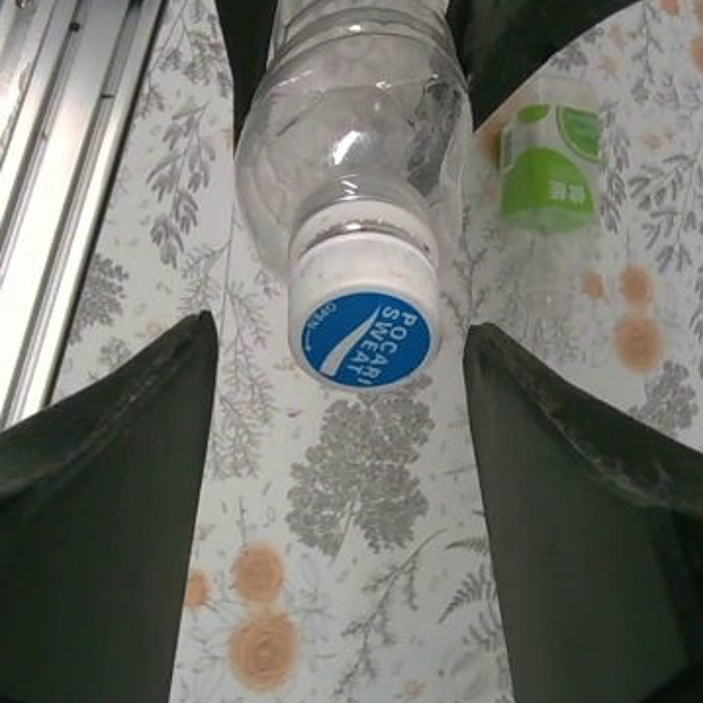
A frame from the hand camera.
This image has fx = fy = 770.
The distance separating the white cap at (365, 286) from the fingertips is 0.7 inches.
